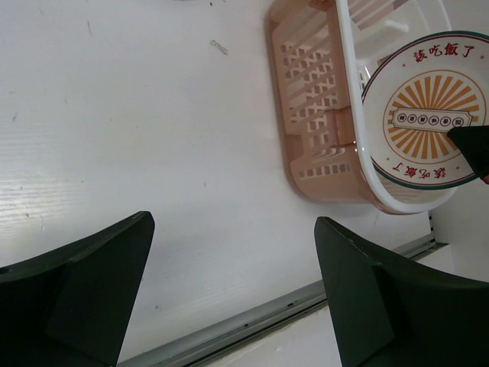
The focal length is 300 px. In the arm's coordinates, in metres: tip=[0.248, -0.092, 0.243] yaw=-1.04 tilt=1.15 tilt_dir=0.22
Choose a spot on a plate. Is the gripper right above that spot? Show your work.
Plate: pixel (429, 89)
Where the gripper would land: (124, 228)
Offset right in the picture ≈ 0.320 m
Offset up in the picture ≈ 0.180 m
Picture right, in the arm's axes = (cos(yaw), sin(yaw)) = (cos(-1.04), sin(-1.04)) = (0.506, -0.862)
Picture up, in the arm's axes = (-sin(yaw), cos(yaw)) = (0.862, 0.506)
Move = offset right × picture right + offset up × picture up = 0.320 × (0.506, -0.862) + 0.180 × (0.862, 0.506) = (0.317, -0.185) m
Target = tip + move = (0.248, -0.092) + (0.317, -0.185) = (0.565, -0.277) m
Distance to move = √(0.317² + (-0.185)²) = 0.367 m
Lined up (within 0.02 m)? 0.367 ≥ 0.02, so no
